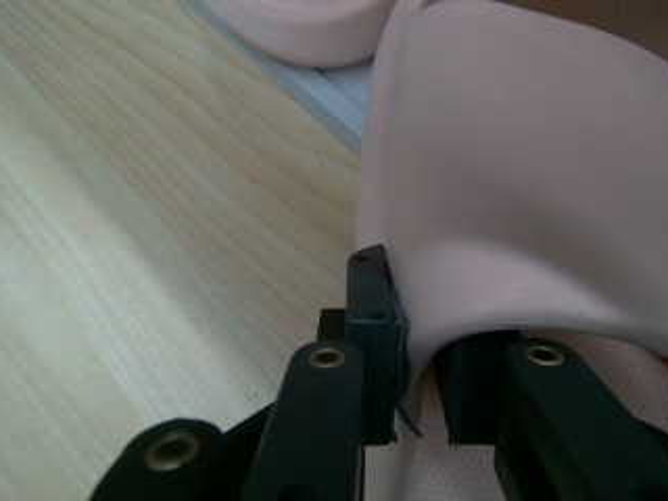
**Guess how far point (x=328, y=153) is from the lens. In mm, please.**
It's 179 millimeters away.

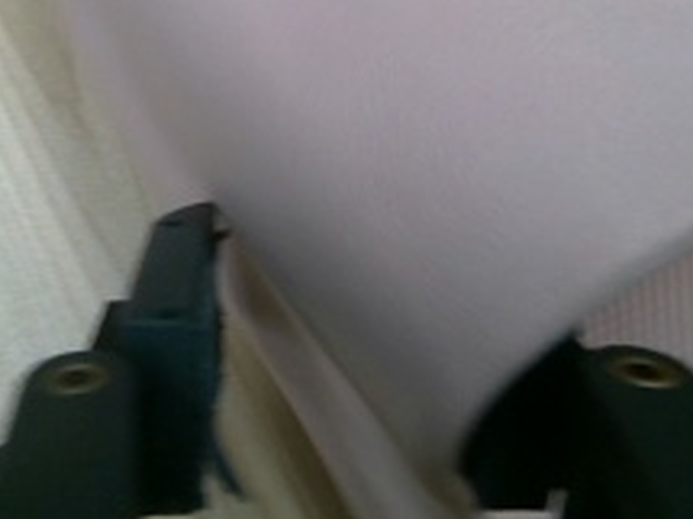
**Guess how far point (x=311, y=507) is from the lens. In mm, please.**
It's 134 millimeters away.

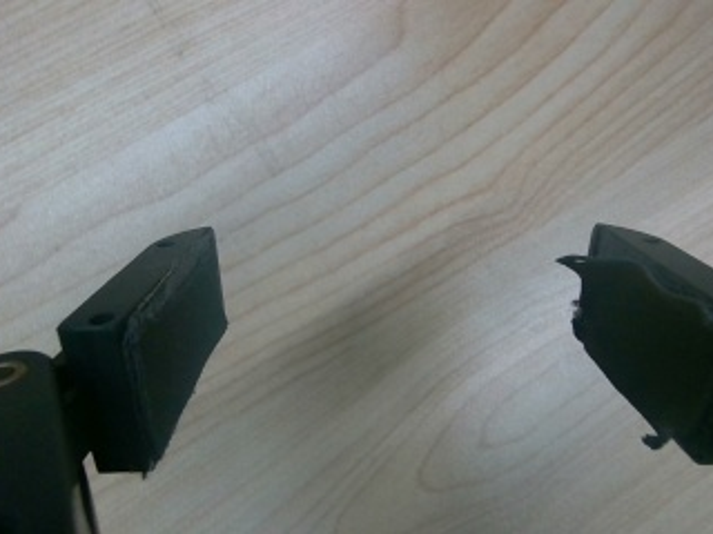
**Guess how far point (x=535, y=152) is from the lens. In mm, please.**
It's 152 millimeters away.

